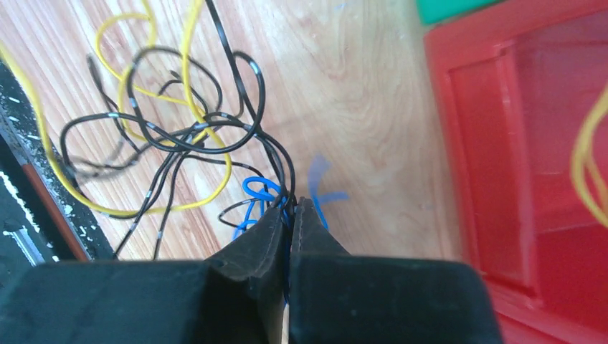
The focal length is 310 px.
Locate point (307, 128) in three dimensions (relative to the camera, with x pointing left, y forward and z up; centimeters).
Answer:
(-0.4, 15.8, 2.1)

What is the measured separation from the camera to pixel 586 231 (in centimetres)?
14.9

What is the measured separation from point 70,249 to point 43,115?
0.090m

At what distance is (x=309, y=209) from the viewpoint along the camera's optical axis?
127 mm

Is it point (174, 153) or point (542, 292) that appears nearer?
point (542, 292)

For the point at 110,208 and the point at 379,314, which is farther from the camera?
the point at 110,208

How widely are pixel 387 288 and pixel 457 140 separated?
105 mm

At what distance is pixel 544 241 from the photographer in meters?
0.150

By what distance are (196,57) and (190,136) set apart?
4.0cm

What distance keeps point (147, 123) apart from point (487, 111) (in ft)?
0.527

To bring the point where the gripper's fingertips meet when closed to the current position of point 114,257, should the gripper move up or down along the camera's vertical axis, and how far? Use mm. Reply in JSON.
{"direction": "down", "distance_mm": 38}

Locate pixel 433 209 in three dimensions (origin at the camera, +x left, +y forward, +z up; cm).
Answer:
(-7.0, 16.2, -2.1)

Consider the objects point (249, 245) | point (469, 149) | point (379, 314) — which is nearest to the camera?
point (379, 314)

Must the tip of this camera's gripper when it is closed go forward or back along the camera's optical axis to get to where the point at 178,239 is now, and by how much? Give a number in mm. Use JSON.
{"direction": "forward", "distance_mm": 36}

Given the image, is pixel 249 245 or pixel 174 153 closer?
pixel 249 245

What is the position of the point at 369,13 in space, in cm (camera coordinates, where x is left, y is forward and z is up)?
(-3.1, 14.0, 7.2)

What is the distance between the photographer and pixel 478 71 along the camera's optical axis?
103mm

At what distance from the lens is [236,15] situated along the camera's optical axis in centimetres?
14.6

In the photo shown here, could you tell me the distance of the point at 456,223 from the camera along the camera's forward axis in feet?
0.534

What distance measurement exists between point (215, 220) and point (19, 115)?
14.0 centimetres

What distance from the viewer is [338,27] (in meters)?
0.143

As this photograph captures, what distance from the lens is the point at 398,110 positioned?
0.494 feet

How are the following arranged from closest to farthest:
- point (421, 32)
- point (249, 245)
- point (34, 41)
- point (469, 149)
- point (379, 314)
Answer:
point (379, 314) → point (249, 245) → point (469, 149) → point (421, 32) → point (34, 41)

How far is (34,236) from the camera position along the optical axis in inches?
7.63

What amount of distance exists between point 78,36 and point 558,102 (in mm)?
236

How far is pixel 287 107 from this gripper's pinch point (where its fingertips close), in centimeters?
5.0

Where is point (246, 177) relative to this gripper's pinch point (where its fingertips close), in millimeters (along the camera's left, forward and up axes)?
(24, 20, 14)
